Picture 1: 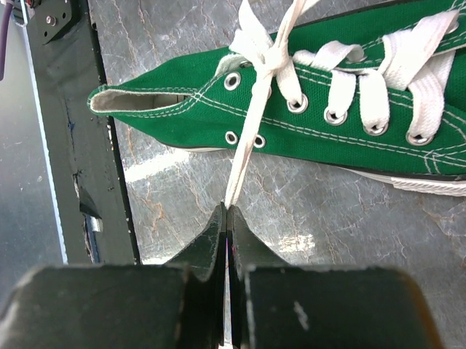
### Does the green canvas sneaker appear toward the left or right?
Right

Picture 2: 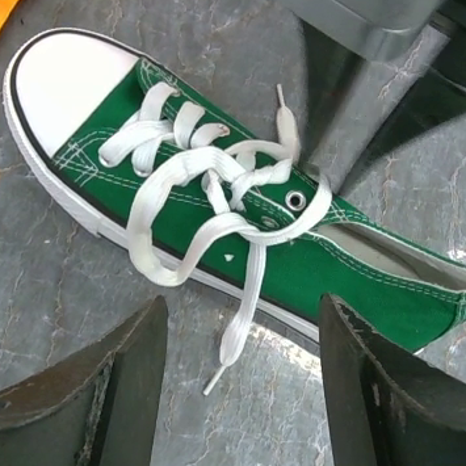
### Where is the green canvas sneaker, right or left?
Left

